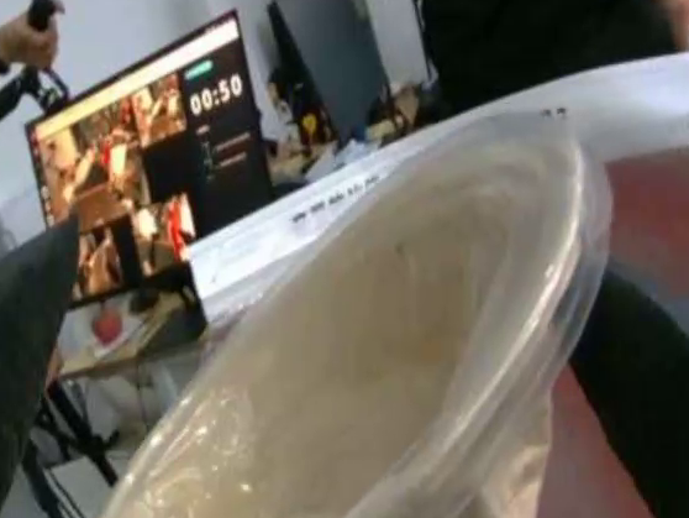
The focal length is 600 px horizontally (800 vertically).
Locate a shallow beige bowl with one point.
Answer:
(362, 424)

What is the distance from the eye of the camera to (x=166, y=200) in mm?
1254

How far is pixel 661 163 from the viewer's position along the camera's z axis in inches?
10.59

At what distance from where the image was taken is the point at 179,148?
1223 mm

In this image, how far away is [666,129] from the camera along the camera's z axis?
0.269 m

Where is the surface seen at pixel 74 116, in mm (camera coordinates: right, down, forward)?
(-608, -241, 1288)

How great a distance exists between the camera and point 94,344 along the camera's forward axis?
1.468 m

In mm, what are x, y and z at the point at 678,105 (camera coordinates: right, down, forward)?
(136, -47, 267)

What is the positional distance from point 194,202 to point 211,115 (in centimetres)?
14.2

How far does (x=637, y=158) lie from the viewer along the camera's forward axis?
0.902 feet

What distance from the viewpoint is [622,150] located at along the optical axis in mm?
279

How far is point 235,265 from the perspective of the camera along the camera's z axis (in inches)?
13.45
